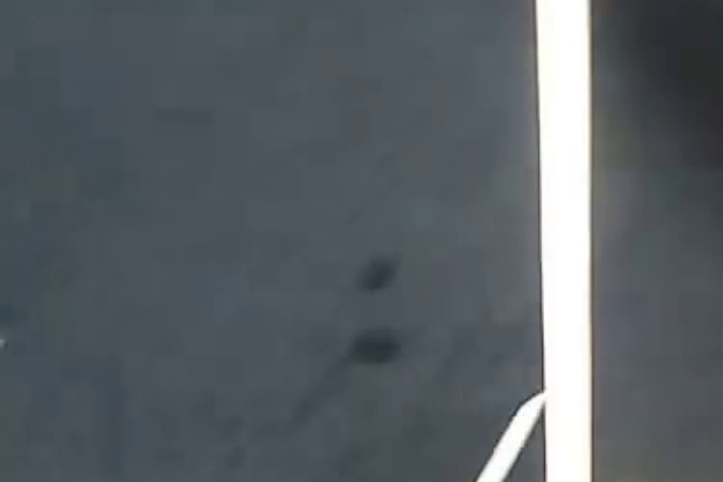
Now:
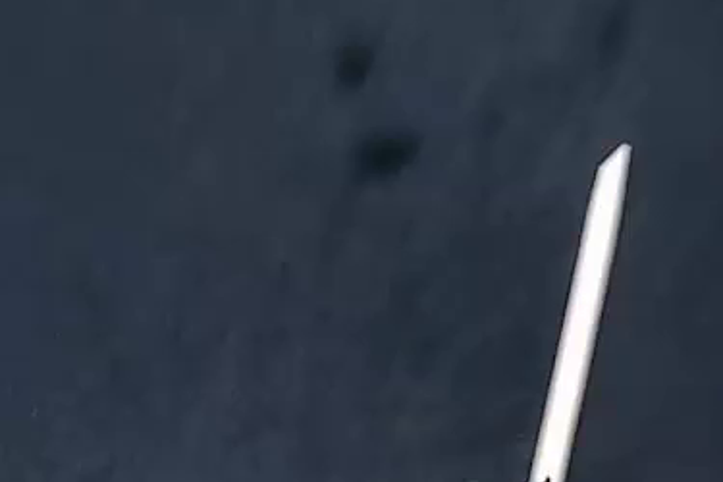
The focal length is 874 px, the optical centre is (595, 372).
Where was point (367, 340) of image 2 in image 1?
[327, 463]
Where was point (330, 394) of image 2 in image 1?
out of view
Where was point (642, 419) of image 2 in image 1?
out of view
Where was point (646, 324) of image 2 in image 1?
out of view
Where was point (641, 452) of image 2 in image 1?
out of view
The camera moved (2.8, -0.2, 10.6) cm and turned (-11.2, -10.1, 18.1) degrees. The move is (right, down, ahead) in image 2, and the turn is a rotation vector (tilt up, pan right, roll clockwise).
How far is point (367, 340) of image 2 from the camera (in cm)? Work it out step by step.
In image 1: (327, 463)
Lens distortion: small
With the camera's turn undone = (327, 463) rotated by (11.2, 10.1, -18.1) degrees = (501, 346)
Disparity in x = 501 - 367 = 134 px
Pixels from centre = 501 - 595 = -94 px
Depth = (focal length * move right - pixels from centre * move ahead) / disparity = (874 * 2.8 - (-94) * 10.6) / 134 = (2447.2 - (-996.4)) / 134 = 3443.6 / 134 = 25.7 cm
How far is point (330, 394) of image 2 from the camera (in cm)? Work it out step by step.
In image 1: out of view, so can't triangulate
Depth by eye: about 25.1 cm
